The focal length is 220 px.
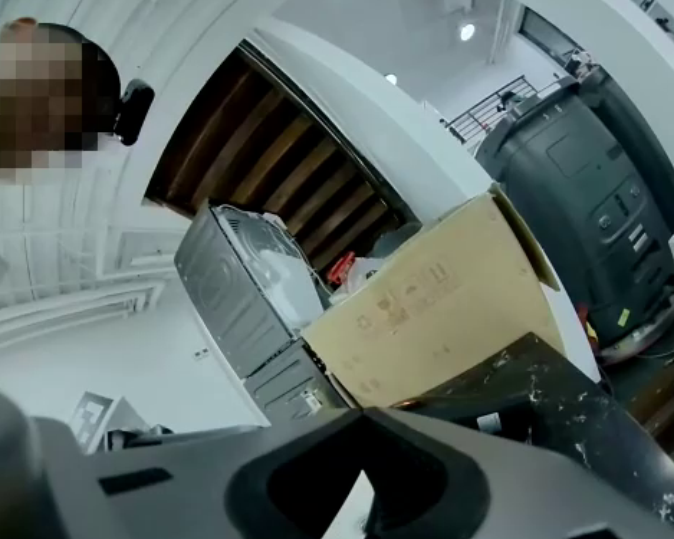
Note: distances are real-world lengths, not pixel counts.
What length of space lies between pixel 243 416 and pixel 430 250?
9.219 feet

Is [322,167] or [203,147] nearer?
[203,147]

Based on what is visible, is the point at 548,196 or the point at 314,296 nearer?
the point at 548,196

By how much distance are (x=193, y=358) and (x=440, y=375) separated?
280.9 cm

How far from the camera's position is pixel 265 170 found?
5.663ft

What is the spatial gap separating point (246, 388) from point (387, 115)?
138.0 centimetres

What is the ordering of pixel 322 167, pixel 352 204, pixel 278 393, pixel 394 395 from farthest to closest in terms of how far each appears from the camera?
1. pixel 352 204
2. pixel 322 167
3. pixel 278 393
4. pixel 394 395

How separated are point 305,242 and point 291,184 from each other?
0.729 m

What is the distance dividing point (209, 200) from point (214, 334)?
708 millimetres

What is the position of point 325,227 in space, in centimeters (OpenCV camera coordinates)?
(-12.7, -45.3, 237.3)

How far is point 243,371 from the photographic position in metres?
1.031

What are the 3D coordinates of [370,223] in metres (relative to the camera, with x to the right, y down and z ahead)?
(0.365, -0.524, 2.431)

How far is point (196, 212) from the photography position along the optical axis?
1.797 m

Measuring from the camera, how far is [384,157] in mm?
1390

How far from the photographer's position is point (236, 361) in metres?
1.045

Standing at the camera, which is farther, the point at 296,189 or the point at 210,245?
the point at 296,189

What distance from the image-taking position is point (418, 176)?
914 millimetres

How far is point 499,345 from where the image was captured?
1.166 ft

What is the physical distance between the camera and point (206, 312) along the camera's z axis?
1111mm

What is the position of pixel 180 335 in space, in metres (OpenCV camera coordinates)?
(-1.941, 0.740, 2.319)

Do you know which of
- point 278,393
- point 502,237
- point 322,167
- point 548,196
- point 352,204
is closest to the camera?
point 502,237

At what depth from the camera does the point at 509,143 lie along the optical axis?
587mm

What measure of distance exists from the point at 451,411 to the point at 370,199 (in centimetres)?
221.2
